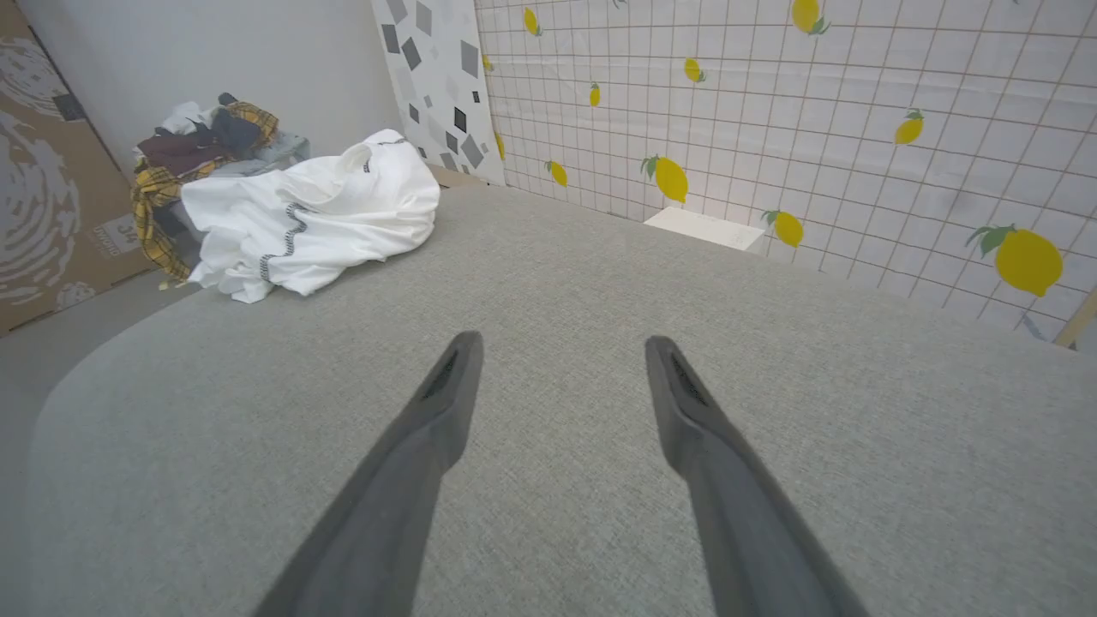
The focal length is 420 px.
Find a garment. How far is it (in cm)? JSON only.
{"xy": [310, 219], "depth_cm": 35.5}
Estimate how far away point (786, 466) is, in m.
0.191
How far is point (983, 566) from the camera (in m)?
0.151
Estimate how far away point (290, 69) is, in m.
1.548
